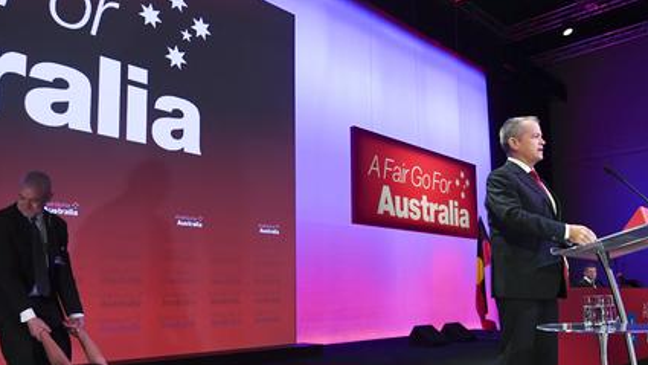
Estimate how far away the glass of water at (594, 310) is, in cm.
200.2
